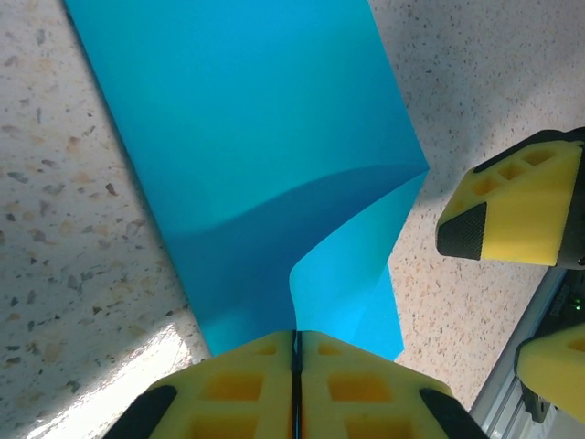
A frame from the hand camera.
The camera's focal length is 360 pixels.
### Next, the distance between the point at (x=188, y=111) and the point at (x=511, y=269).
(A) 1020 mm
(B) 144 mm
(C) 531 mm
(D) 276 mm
D

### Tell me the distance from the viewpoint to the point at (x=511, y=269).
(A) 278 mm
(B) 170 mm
A

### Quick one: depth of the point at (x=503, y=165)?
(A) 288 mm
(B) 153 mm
B

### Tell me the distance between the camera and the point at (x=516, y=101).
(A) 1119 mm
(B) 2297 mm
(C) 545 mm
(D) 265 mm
D

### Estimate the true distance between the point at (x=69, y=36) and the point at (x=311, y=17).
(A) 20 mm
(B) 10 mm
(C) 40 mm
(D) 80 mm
D

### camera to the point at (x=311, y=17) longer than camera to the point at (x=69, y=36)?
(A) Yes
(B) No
A

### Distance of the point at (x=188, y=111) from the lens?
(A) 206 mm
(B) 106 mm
B

